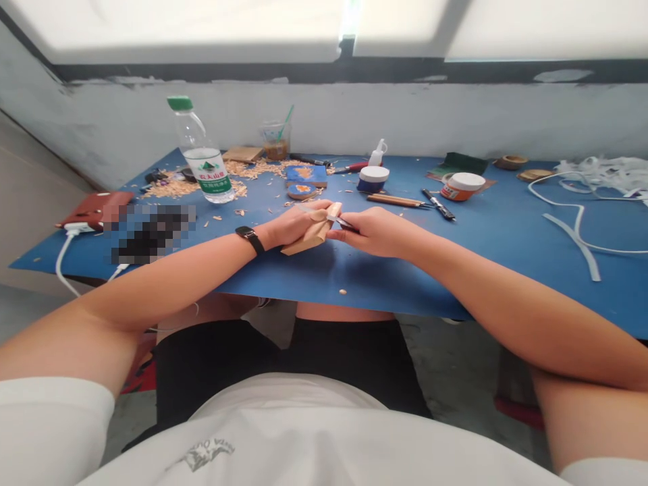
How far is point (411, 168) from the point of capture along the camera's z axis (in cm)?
62.1

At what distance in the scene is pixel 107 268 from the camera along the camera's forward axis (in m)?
0.31

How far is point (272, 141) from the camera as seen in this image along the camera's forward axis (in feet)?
1.89

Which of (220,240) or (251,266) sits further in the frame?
(251,266)

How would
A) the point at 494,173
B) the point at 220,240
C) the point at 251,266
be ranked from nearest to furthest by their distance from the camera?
the point at 220,240, the point at 251,266, the point at 494,173

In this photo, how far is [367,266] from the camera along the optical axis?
34.7 cm

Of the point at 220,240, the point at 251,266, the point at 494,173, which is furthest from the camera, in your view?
the point at 494,173

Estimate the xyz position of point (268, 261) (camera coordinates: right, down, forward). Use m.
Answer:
(-0.089, 0.041, 0.330)

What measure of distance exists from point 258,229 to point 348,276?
0.17 meters

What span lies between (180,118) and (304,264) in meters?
0.36

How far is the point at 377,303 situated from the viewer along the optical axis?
305mm

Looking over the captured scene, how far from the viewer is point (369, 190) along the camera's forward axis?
498 mm

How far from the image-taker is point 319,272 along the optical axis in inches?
12.96

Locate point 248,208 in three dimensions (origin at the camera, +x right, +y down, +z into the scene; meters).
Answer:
(-0.164, -0.098, 0.439)

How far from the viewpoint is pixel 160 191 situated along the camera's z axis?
0.47 metres

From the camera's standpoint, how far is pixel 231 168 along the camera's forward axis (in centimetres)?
56.8

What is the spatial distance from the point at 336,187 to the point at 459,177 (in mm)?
260

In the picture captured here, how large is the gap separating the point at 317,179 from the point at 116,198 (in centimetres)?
45.0

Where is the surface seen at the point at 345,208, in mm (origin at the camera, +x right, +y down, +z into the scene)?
(43, -96, 450)

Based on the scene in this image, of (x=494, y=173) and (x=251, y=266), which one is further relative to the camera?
(x=494, y=173)

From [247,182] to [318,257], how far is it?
0.35 meters

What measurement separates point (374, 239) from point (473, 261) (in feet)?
0.37
